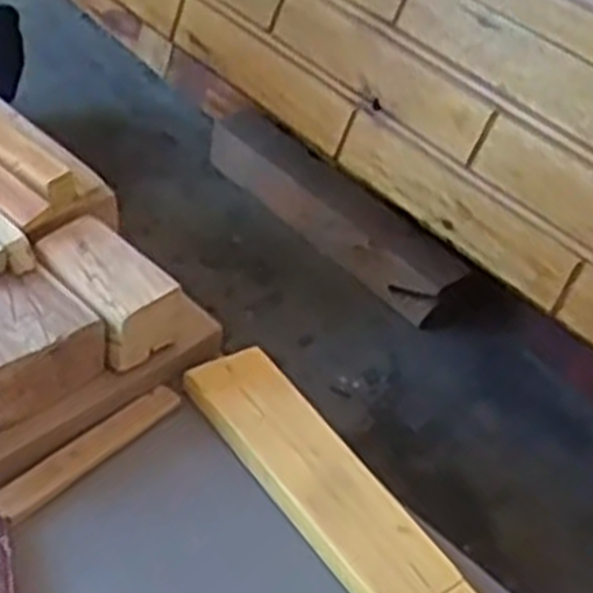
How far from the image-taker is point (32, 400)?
1.367 feet

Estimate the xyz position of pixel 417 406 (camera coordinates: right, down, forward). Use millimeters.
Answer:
(102, 93, 841)

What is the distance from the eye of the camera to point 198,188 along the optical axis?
1025mm

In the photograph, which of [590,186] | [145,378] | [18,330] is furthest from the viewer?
[590,186]

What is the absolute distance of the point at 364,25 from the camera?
2.422 ft

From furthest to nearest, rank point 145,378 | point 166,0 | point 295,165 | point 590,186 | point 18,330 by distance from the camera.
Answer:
1. point 295,165
2. point 166,0
3. point 590,186
4. point 145,378
5. point 18,330

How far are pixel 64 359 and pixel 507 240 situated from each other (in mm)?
352

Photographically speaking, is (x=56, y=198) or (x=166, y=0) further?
(x=166, y=0)

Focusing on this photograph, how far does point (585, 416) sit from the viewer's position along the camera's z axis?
33.46 inches

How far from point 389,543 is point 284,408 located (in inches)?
3.23

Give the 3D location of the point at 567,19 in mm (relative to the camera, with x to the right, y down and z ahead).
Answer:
(167, -171, 633)

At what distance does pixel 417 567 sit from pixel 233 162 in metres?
0.684

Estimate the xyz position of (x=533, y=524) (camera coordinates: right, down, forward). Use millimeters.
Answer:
(184, 177, 775)

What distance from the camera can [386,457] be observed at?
0.806m

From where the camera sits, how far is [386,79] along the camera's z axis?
727 millimetres

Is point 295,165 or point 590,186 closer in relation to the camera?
point 590,186

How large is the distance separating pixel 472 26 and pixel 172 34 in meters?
0.300

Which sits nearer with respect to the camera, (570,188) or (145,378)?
(145,378)

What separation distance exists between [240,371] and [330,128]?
33.4 cm

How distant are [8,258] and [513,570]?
0.472 meters

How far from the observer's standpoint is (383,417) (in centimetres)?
82.3

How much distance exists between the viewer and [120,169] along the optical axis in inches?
41.25

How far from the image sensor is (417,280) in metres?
0.895
